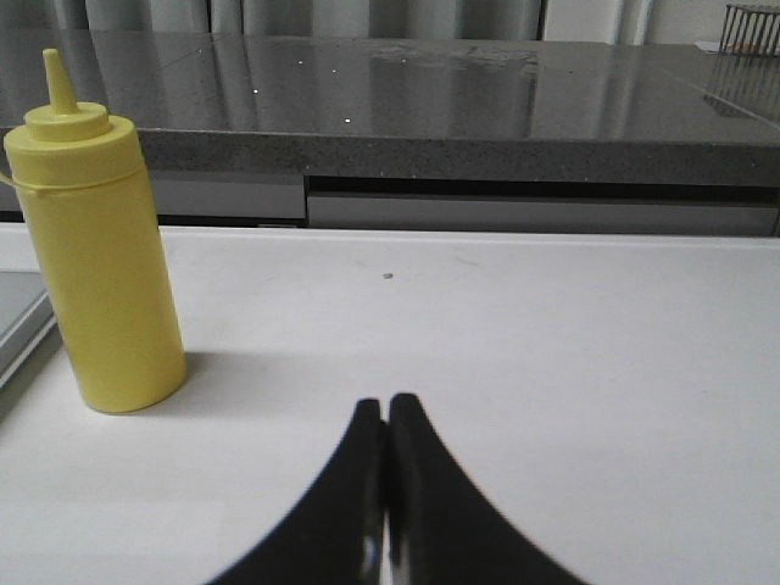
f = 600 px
Measured along its longest side, the bottle is about 0.20 metres.
